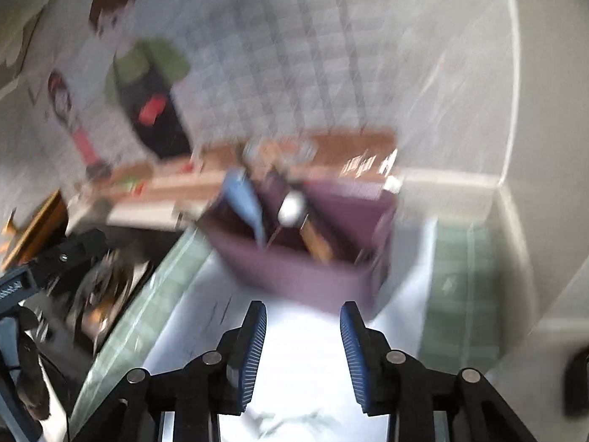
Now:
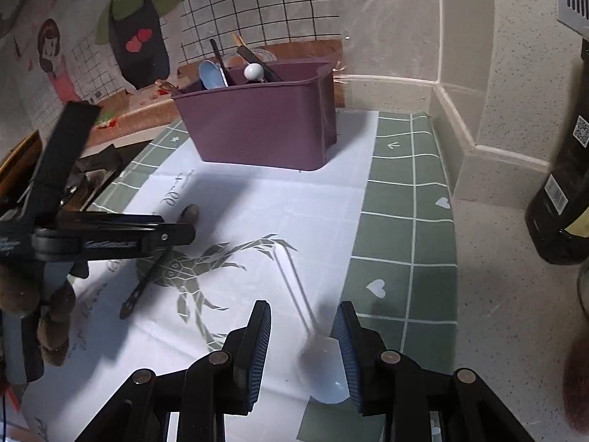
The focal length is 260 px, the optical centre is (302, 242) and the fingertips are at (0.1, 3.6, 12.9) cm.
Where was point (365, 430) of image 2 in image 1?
out of view
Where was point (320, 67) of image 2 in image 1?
[378, 223]
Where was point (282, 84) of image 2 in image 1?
[333, 272]
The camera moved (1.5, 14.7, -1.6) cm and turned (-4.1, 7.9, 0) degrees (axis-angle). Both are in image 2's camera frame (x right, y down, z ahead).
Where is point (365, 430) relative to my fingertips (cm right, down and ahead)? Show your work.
Same point in image 1: out of view, so can't triangulate
Depth by eye ≈ 11.8 cm
Right of the camera ≈ 3.6 cm
Down from the camera ≈ 10.9 cm
Offset = (right, down, depth) − fingertips = (3.6, 10.9, 11.8) − (0.1, 3.6, 12.9) = (3.5, 7.3, -1.1) cm
Is that point where the fingertips would close? no
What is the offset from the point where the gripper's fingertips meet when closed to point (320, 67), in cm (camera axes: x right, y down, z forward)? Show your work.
Same point in image 1: (378, 223)
Lens distortion: too large to triangulate
Depth by eye ≈ 21.8 cm
Right of the camera ≈ 1.8 cm
Down from the camera ≈ -17.6 cm
Offset = (right, down, depth) − fingertips = (1.8, -17.6, 21.8) − (0.1, 3.6, 12.9) = (1.7, -21.2, 8.9) cm
Is that point where the fingertips would close? no
